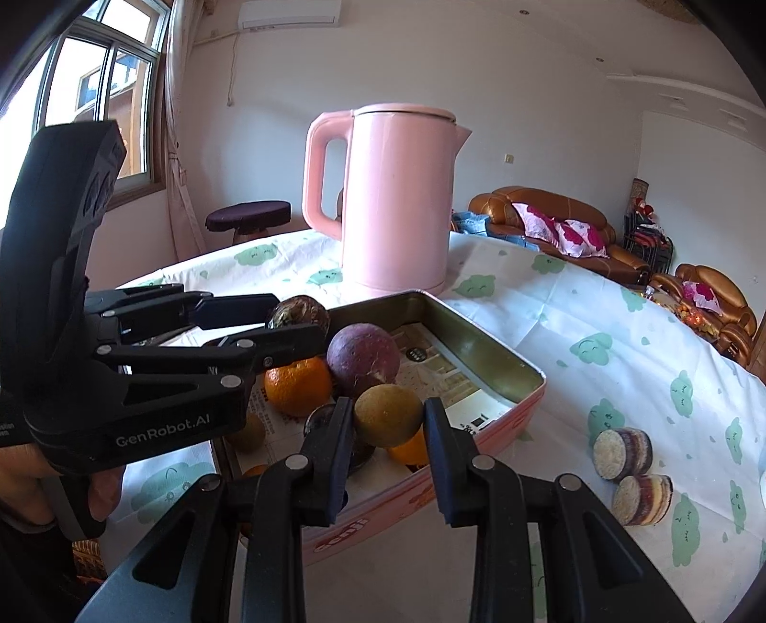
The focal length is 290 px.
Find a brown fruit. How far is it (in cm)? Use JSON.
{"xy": [389, 411], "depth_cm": 10.8}
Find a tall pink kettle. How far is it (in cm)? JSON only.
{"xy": [402, 150], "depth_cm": 26.3}
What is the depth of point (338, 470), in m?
0.080
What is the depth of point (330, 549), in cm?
11.0
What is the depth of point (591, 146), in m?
2.345
